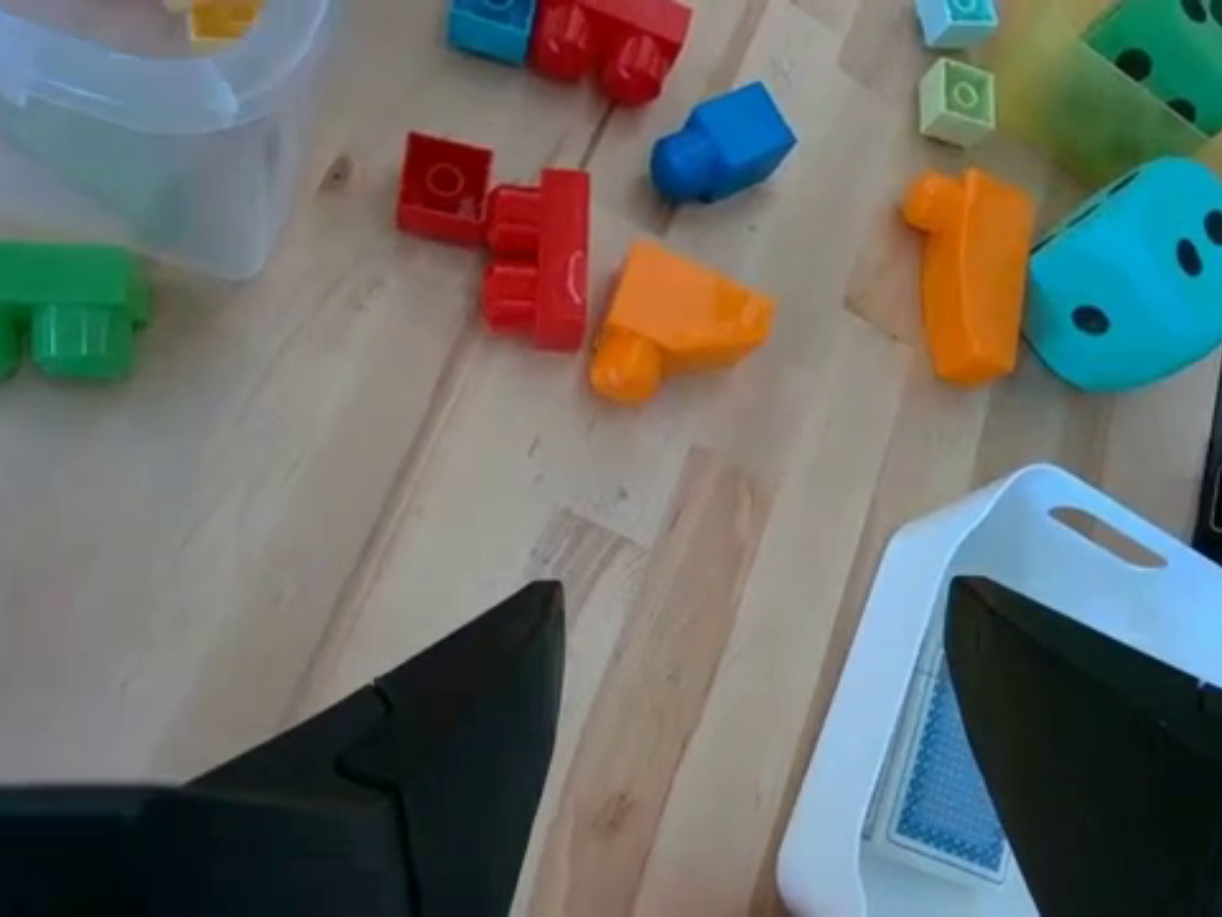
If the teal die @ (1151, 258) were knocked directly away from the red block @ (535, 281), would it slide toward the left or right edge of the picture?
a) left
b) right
b

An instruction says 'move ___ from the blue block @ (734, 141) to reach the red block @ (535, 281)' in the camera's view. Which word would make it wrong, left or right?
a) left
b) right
b

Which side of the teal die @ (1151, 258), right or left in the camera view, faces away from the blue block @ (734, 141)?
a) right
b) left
a

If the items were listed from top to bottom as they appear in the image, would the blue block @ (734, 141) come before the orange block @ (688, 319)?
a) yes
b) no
a

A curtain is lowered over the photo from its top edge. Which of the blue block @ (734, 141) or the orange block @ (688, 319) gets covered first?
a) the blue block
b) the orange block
a

